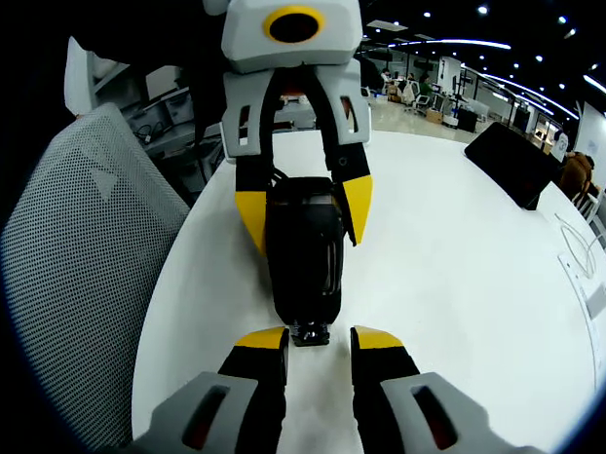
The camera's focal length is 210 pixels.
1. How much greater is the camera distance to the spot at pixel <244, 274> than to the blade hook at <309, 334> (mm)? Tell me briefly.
The gap is 61 mm.
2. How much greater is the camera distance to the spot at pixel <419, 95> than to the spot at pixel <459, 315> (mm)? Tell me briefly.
The gap is 3291 mm.
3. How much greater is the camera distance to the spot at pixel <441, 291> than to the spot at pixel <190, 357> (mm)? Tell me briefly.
The gap is 26 mm.
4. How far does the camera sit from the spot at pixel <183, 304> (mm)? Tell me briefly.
That's 157 mm.
